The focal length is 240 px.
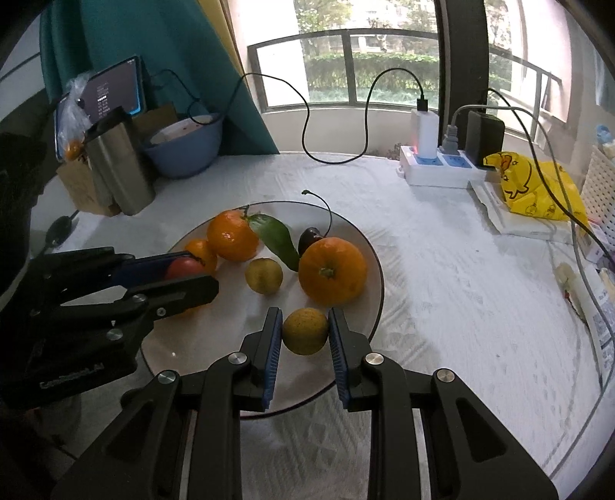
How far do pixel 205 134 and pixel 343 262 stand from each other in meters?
0.31

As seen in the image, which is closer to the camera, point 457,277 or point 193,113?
point 457,277

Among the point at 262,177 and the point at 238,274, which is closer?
the point at 238,274

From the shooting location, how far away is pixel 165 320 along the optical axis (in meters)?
0.15

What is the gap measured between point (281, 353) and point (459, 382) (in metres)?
0.10

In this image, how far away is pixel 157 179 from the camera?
0.38m

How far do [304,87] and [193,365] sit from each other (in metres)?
1.96

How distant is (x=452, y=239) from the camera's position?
18.3 centimetres

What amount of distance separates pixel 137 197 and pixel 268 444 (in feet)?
1.19

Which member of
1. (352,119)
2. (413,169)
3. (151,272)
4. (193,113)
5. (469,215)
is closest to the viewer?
(151,272)

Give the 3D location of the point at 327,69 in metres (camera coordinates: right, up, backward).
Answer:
(0.170, 1.340, -1.363)

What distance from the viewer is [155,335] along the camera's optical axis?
136 mm

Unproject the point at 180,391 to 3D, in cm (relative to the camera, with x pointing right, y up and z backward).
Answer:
(-4.1, -4.7, -6.1)

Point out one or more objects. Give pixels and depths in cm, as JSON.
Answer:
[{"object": "red fruit", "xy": [185, 267], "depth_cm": 13.0}, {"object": "yellow-green fruit", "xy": [306, 331], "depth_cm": 10.6}]

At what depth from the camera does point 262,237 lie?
167mm

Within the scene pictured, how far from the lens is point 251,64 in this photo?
1472 mm

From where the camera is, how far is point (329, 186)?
27.1cm

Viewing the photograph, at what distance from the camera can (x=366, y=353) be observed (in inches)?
3.23
